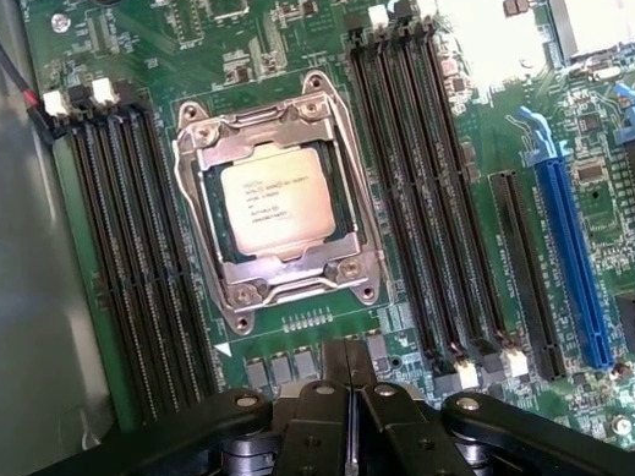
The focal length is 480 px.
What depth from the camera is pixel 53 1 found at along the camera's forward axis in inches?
8.07

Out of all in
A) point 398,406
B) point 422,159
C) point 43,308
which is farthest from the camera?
point 422,159

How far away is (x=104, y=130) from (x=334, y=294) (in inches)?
4.76

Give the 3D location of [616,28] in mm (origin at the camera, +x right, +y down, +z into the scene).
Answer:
(124, -87, 198)

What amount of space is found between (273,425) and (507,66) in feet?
0.59

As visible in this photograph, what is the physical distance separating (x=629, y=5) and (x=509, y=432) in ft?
0.64

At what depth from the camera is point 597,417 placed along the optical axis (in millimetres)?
213

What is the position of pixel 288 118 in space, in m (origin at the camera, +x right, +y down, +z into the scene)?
(-0.013, -0.051, 0.204)

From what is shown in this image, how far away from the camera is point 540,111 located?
209 mm

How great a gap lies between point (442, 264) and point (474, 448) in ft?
0.37

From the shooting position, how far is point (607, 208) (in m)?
0.21

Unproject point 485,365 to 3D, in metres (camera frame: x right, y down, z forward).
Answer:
(0.067, 0.051, 0.194)

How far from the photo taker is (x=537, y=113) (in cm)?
20.9

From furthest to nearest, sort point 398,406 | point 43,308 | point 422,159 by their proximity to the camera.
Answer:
point 422,159, point 43,308, point 398,406

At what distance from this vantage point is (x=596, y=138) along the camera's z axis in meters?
0.21

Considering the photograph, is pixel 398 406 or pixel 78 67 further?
pixel 78 67

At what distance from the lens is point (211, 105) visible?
0.21 m

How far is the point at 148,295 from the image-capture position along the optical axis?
207mm

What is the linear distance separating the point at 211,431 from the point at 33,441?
0.11 m

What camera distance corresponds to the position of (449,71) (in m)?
0.21

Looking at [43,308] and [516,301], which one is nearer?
[43,308]

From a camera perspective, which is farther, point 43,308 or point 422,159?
point 422,159

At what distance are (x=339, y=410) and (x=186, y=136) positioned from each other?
0.476 ft
